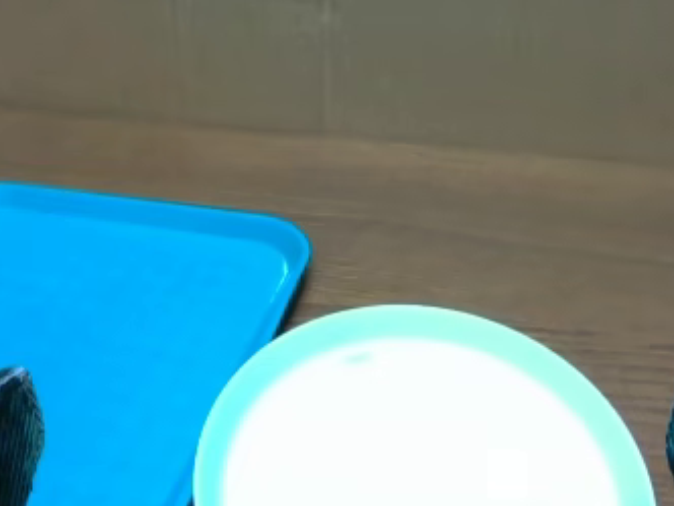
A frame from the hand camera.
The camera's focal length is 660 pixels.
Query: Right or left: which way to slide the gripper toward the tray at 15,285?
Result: left
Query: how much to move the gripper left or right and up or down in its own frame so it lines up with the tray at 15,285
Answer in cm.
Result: 22 cm to the left; 17 cm down
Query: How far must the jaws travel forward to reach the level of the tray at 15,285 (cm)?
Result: 27 cm
